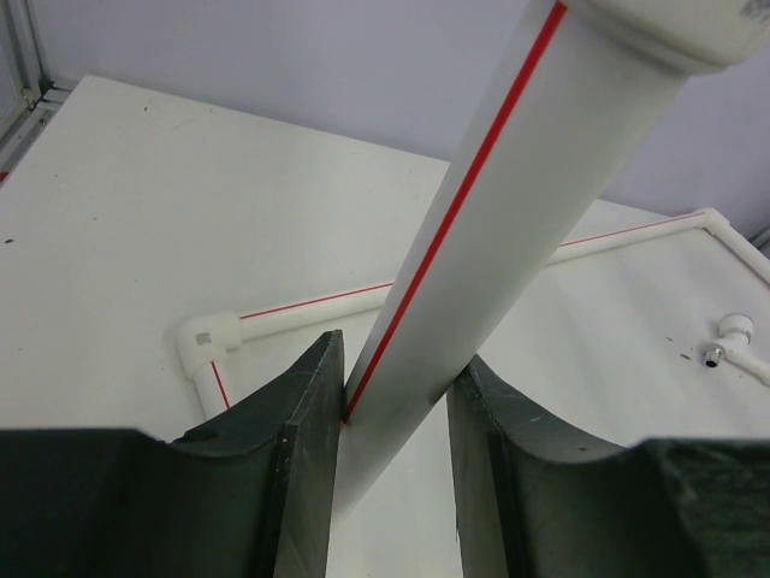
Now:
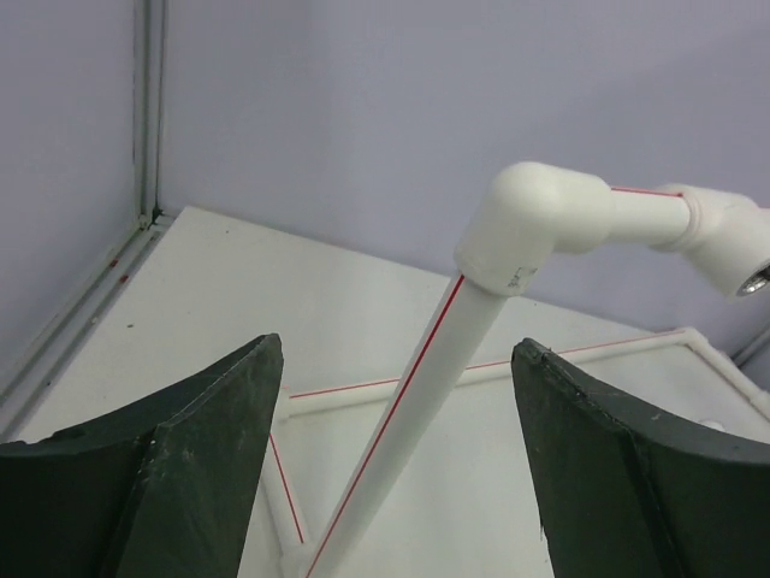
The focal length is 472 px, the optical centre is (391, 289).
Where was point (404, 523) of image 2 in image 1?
[397, 468]
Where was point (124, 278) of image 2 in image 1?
[4, 175]
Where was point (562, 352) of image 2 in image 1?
[572, 242]
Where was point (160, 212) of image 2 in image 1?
[51, 85]
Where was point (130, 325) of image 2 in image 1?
[9, 240]
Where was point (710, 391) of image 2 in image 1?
[730, 279]
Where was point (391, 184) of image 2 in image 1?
[357, 34]
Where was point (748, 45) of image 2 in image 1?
out of view
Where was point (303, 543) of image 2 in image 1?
hidden
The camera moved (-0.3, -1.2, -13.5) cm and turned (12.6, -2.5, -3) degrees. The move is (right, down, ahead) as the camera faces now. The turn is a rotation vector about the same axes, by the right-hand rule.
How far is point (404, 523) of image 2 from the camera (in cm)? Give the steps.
In image 1: (397, 468)
Lens distortion: small
Without the rotation = (397, 468) rotated by (-12.6, 2.5, 3) degrees = (406, 601)
Shift in y = 601 - 523 = 78 px
Pixels from centre = 601 - 289 = 312 px
Depth = (focal length × move down - pixels from centre × move ahead) / shift = (472 × (-1.2) - 312 × (-13.5)) / 78 = (-566.4 - (-4212)) / 78 = 3645.6 / 78 = 46.7 cm
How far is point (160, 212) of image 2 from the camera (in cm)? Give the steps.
In image 1: (51, 85)
Lens distortion: small
Without the rotation = (51, 85) rotated by (-12.6, 2.5, 3) degrees = (110, 188)
Shift in x = 110 - 160 = -50 px
Pixels from centre = 110 - 391 = -281 px
Depth = (focal length × move right - pixels from centre × move ahead) / shift = (472 × (-0.3) - (-281) × (-13.5)) / (-50) = (-141.6 - 3793.5) / (-50) = -3935.1 / (-50) = 78.7 cm
